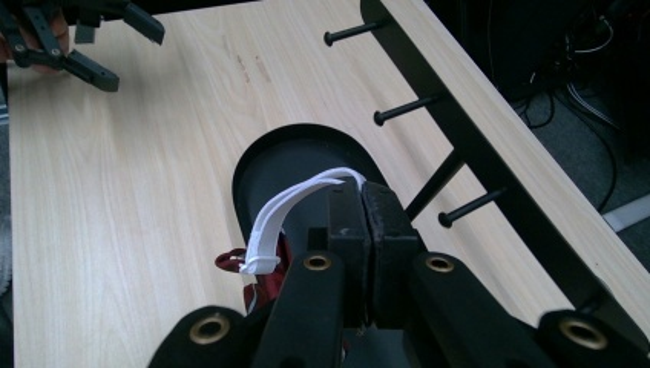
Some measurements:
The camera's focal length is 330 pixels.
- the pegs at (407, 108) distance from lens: 19.3cm
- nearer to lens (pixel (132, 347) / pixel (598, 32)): pixel (132, 347)
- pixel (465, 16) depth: 128.6cm
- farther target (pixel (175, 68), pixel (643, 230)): pixel (643, 230)
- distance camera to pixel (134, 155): 36.2cm
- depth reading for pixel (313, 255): 7.3cm
